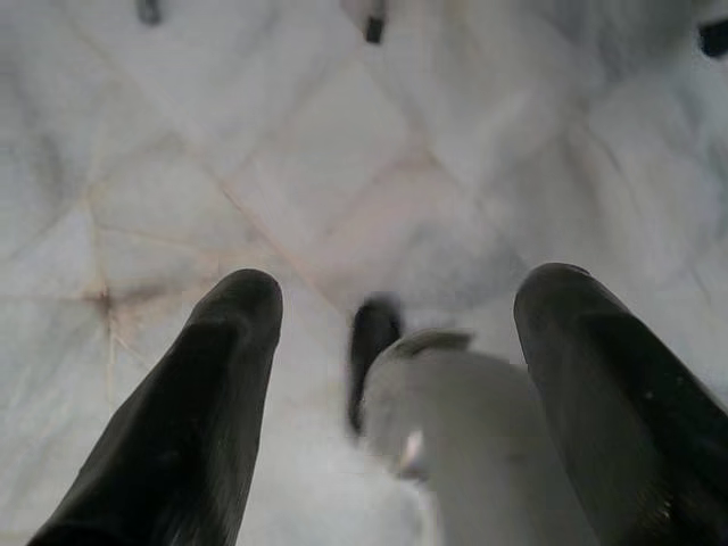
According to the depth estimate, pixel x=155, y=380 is 62 mm from the camera.
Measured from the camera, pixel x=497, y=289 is 666 mm away.
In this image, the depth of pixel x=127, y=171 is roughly 636 mm.
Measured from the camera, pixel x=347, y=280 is 654 mm away.
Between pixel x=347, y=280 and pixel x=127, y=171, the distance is 338 mm.
